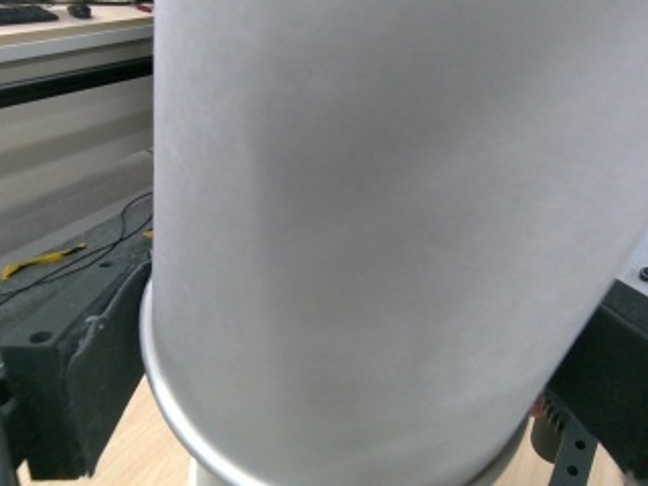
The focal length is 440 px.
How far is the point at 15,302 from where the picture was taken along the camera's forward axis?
1.318 m

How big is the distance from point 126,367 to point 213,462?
0.077 feet

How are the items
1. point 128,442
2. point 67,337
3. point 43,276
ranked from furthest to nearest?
point 43,276
point 128,442
point 67,337

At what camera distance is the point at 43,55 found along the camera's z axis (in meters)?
1.177

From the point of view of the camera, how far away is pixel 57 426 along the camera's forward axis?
6.5 cm

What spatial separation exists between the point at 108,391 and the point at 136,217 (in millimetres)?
1879

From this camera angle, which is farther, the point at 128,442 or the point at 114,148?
the point at 114,148

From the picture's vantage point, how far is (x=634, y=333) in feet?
0.224

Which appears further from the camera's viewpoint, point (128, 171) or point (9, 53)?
point (128, 171)

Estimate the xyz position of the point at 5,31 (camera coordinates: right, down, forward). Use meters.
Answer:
(-0.857, -0.570, 1.116)

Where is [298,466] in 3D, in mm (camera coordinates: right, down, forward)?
(-4, 36, 69)

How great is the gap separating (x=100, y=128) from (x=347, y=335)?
1793 millimetres

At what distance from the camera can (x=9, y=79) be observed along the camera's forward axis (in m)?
1.120

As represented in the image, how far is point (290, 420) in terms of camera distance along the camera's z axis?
65 millimetres

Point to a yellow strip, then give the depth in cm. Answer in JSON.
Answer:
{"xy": [41, 262], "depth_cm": 147.7}

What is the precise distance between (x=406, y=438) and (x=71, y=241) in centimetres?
181.7

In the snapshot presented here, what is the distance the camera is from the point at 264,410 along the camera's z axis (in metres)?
0.066

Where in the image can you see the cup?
(371, 203)

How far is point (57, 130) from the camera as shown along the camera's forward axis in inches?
55.94
